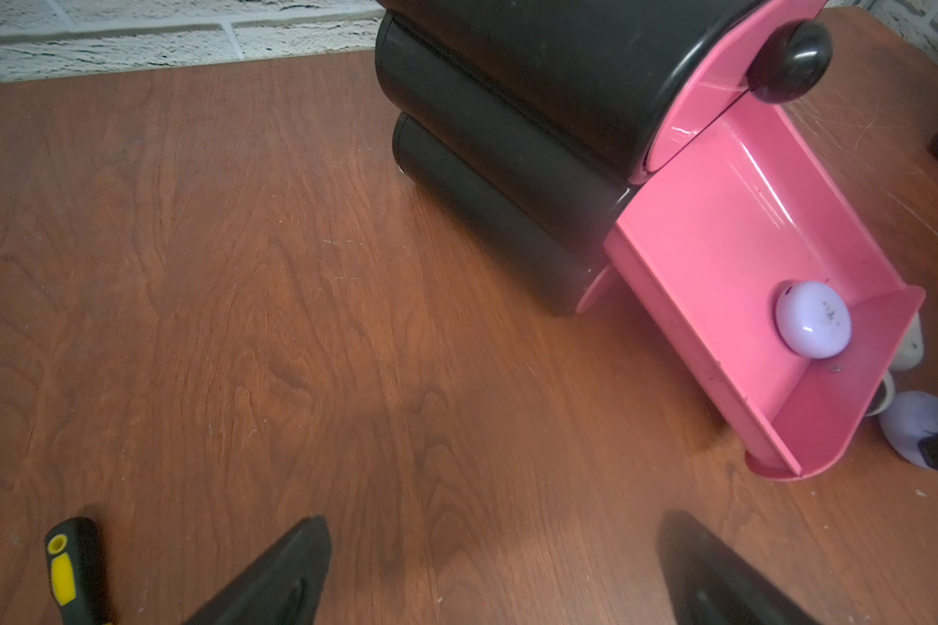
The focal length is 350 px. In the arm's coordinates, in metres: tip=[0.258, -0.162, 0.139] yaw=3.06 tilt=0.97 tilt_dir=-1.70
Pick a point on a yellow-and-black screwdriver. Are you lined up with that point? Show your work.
Yellow-and-black screwdriver: pixel (79, 606)
Going straight down, the gripper lands at: (484, 527)
Gap right in the image ~ -0.199 m
Gap up in the image ~ -0.031 m
Image right, in the arm's axes = (cos(yaw), sin(yaw)) = (cos(3.06), sin(3.06)) = (-0.997, 0.082)
Image up, in the arm's axes = (-sin(yaw), cos(yaw)) = (-0.082, -0.997)
Move = gap right * image right + gap up * image up = -0.199 * (-0.997, 0.082) + (-0.031) * (-0.082, -0.997) = (0.201, 0.015) m
Target = tip + move = (0.258, -0.162) + (0.201, 0.015) = (0.459, -0.147) m
Distance to move = sqrt(0.201**2 + 0.015**2) = 0.202 m
Lined up (within 0.02 m)? 0.202 >= 0.02, so no
